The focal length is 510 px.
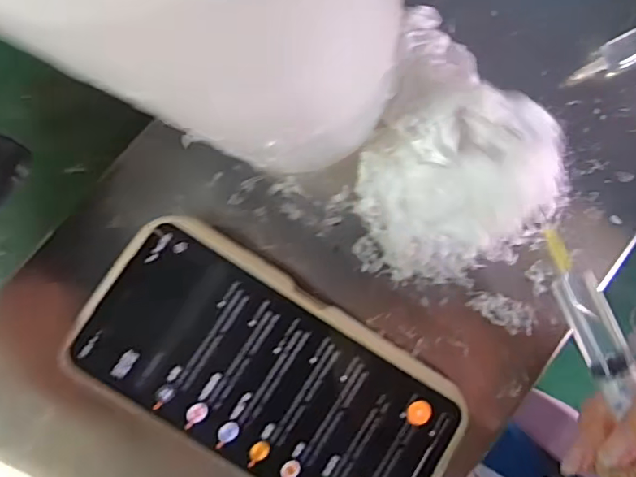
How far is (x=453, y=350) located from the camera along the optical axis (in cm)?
26.3

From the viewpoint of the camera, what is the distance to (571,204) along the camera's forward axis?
25.4 cm

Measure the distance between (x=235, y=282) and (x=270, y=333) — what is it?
0.028 meters

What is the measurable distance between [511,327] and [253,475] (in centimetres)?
13.7

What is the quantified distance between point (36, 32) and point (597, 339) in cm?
19.7

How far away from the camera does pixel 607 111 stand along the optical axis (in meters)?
0.250

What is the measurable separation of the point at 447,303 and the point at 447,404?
0.155ft

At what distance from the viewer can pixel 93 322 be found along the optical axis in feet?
0.834

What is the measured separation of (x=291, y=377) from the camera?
0.818 feet

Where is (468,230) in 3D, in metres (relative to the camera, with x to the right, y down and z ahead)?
(0.069, -0.004, 0.225)

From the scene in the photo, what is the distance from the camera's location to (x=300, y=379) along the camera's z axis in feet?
0.817

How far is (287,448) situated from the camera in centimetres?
25.1

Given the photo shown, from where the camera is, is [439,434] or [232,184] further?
[232,184]

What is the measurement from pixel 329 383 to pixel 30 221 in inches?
7.47

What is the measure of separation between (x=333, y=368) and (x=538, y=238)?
0.399 ft

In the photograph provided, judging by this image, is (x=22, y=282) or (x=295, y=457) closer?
(x=295, y=457)

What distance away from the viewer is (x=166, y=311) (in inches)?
9.94

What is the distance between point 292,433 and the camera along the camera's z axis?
0.251m

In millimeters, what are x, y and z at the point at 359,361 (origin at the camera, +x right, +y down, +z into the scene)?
(22, 55, 246)

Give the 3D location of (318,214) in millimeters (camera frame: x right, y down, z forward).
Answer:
(2, -14, 269)

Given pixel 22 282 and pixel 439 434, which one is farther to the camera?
pixel 22 282
